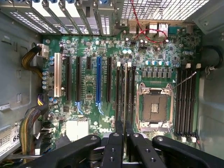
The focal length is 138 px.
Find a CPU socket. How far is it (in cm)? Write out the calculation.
Pixel: (153, 107)
Endpoints: (153, 130), (155, 87)
Apparent span = √((155 - 153)² + (130 - 87)²) = 43 px
Real span ≈ 8.7 cm
Depth = focal length × real span / apparent span = 138 × 8.7 / 43 = 27.9 cm
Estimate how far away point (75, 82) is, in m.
0.269
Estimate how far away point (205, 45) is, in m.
0.263
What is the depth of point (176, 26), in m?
0.261
